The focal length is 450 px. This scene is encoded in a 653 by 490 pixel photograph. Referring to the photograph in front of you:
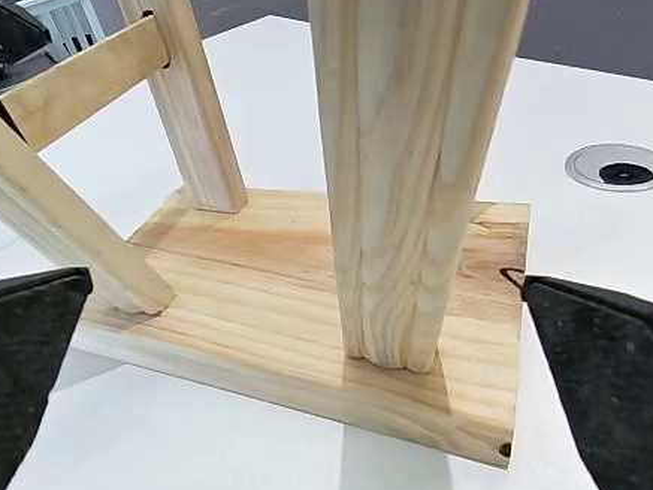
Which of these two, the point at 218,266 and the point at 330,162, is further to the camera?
the point at 218,266

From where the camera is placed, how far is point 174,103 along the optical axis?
0.839 feet

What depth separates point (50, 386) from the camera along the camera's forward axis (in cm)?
8.2

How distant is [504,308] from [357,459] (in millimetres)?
89

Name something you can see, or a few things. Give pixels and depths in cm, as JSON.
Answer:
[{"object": "round grommet", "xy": [617, 168], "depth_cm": 30.5}]

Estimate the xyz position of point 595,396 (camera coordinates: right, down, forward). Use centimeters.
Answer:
(4.5, 2.5, 7.8)

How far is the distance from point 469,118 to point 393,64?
0.021 metres

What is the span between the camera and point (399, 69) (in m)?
0.096

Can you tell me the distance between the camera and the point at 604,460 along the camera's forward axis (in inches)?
2.96

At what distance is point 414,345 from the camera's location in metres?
0.169

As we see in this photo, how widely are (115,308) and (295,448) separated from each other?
0.115 m

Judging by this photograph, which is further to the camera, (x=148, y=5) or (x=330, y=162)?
(x=148, y=5)

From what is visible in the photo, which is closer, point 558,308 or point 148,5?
point 558,308

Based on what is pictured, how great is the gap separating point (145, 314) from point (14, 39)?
148 millimetres

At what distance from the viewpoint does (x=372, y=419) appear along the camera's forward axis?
0.613 feet

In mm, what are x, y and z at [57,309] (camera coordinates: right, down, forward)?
(-51, 12, 84)

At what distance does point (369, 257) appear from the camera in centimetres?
13.9

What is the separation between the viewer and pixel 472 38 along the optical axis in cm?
9.0
